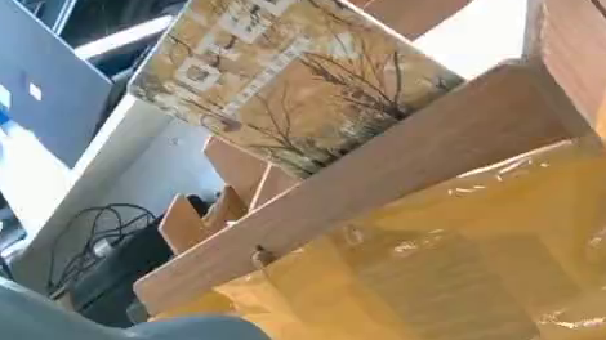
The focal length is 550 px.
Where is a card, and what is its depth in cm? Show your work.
Location: (290, 75)
Endpoints: (181, 10), (378, 133)
Span in pixels = √((378 − 181)² + (133 − 10)²) = 232 px
Actual span ≈ 4.5 cm
Depth = focal length × actual span / span in pixels = 550 × 4.5 / 232 = 10.7 cm
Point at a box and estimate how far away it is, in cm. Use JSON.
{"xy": [457, 133], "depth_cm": 9.3}
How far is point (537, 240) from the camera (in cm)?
9.1
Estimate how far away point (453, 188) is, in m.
0.096
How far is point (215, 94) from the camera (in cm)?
10.9
